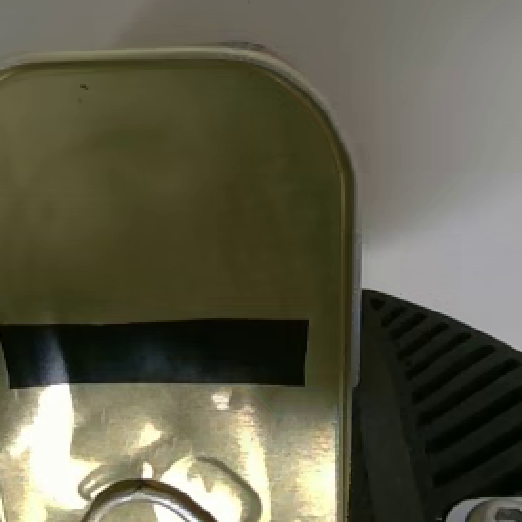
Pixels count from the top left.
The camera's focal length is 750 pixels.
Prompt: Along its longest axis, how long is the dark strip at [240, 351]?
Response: 0.040 m

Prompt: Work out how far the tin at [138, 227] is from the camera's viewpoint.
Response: 0.094 m

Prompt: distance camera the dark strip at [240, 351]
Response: 0.098 m

